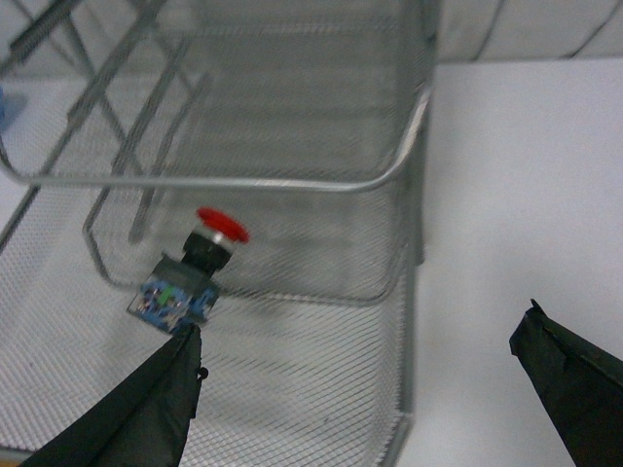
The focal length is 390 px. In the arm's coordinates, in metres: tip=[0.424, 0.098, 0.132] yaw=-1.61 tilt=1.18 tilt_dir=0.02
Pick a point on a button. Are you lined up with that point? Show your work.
Button: pixel (190, 273)
Spot straight below the gripper: (359, 455)
Offset right in the image: about -0.093 m
Offset up in the image: about 0.079 m
Image right, in the arm's axes = (cos(yaw), sin(yaw)) = (cos(-1.61), sin(-1.61)) = (-0.039, -0.999)
Image up, in the arm's axes = (-sin(yaw), cos(yaw)) = (0.999, -0.039)
Move = offset right * image right + offset up * image up = -0.093 * (-0.039, -0.999) + 0.079 * (0.999, -0.039) = (0.083, 0.090) m
New position = tip + move = (0.424, 0.098) + (0.083, 0.090) = (0.507, 0.188) m
Distance to move = sqrt(0.083^2 + 0.090^2) = 0.122 m
Lined up (within 0.02 m)? 0.122 >= 0.02, so no
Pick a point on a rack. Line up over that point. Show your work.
Rack: pixel (292, 185)
Spot straight below the gripper: (359, 455)
Offset right in the image: about -0.025 m
Offset up in the image: about 0.102 m
Image right, in the arm's axes = (cos(yaw), sin(yaw)) = (cos(-1.61), sin(-1.61)) = (-0.039, -0.999)
Image up, in the arm's axes = (-sin(yaw), cos(yaw)) = (0.999, -0.039)
Move = offset right * image right + offset up * image up = -0.025 * (-0.039, -0.999) + 0.102 * (0.999, -0.039) = (0.103, 0.021) m
New position = tip + move = (0.424, 0.098) + (0.103, 0.021) = (0.527, 0.119) m
Distance to move = sqrt(0.103^2 + 0.021^2) = 0.105 m
Lined up already (within 0.02 m)? 0.105 >= 0.02, so no
